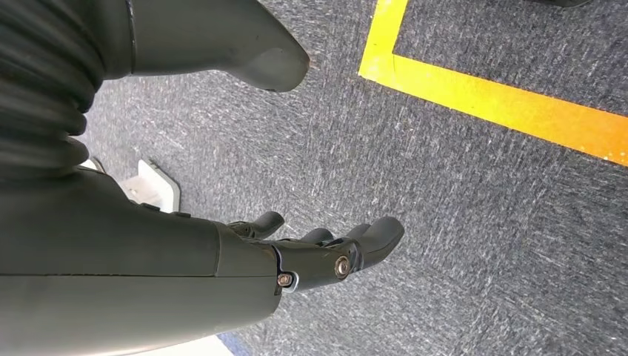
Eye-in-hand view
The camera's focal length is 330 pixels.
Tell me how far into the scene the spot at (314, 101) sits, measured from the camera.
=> About 61.4 cm.
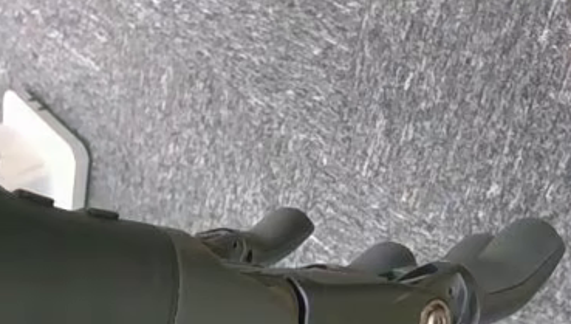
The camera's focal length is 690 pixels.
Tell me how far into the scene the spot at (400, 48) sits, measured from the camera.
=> About 60.0 cm.
